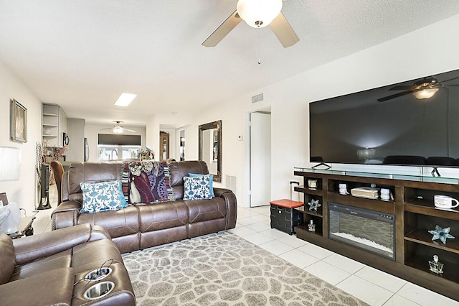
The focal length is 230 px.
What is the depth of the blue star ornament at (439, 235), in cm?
211.5
